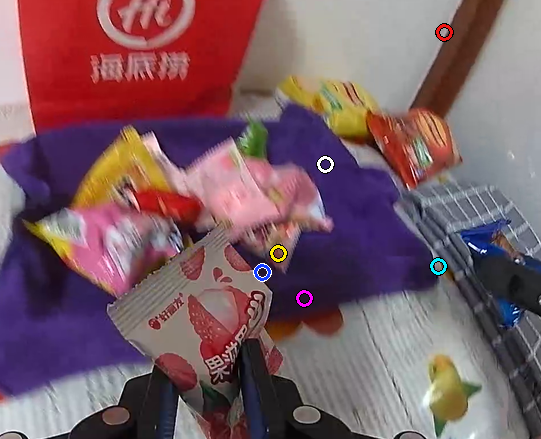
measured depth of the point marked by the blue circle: 278 millimetres
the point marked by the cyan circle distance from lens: 362 millimetres
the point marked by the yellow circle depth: 284 millimetres
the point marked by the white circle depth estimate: 384 millimetres
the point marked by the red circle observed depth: 575 millimetres
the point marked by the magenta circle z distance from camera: 248 millimetres
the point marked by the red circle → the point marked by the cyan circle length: 511 millimetres
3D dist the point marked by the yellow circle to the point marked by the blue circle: 20 millimetres
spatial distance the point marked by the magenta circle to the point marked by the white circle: 184 millimetres
